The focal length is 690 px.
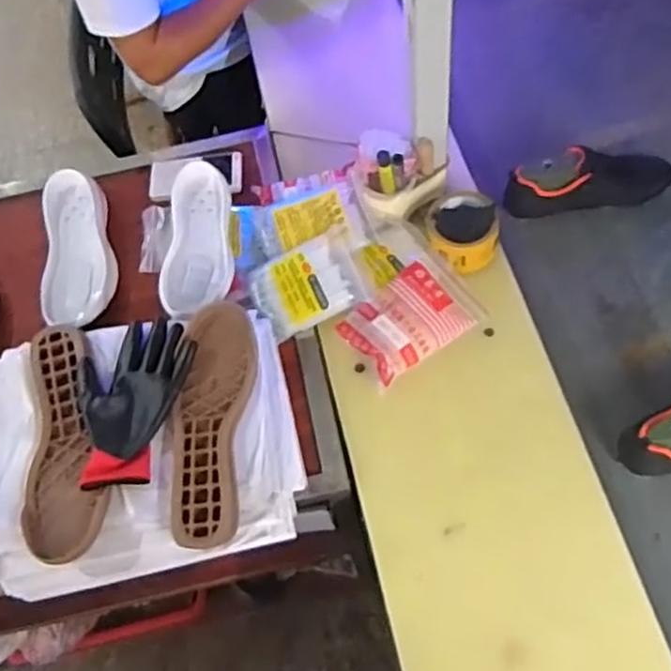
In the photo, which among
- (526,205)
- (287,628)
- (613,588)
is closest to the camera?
(613,588)

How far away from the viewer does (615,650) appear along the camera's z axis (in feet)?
2.243

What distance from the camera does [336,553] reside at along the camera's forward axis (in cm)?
144.6

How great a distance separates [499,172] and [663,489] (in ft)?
1.643

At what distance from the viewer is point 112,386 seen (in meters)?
0.819

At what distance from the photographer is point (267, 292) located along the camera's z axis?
90.7 cm

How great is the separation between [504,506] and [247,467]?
29.4 cm

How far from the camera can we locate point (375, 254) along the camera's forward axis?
36.05 inches

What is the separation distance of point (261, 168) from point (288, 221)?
5.89 inches

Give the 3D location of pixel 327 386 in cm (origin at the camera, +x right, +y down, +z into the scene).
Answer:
(-0.9, 6.4, 86.3)

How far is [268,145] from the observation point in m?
1.059

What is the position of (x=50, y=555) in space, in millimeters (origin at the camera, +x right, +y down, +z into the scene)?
(-311, 239, 750)

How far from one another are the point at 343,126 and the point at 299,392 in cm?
45.0

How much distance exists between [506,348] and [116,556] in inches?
20.59

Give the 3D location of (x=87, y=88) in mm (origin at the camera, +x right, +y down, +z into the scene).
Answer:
(-446, -445, 1248)

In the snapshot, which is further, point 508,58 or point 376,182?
point 508,58

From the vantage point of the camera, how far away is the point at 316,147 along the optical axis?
1.064 meters

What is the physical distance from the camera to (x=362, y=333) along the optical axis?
862 millimetres

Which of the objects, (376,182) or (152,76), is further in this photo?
(152,76)

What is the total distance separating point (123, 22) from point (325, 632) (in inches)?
47.28

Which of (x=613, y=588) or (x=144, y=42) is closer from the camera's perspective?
(x=613, y=588)

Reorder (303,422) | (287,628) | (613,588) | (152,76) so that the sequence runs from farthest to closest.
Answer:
(287,628) → (152,76) → (303,422) → (613,588)

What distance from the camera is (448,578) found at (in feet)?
2.470
